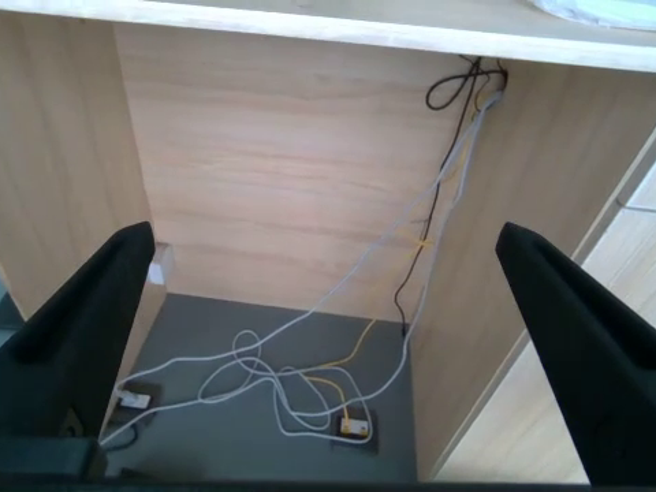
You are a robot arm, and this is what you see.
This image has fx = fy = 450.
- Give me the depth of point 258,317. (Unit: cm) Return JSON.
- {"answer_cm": 127.3}
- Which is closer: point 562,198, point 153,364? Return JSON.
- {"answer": "point 562,198"}
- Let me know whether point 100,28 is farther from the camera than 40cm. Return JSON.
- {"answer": true}
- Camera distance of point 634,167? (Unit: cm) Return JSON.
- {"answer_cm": 46.9}
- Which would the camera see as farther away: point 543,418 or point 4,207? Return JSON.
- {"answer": "point 543,418"}
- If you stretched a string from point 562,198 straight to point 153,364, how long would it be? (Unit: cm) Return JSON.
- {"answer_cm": 100.7}
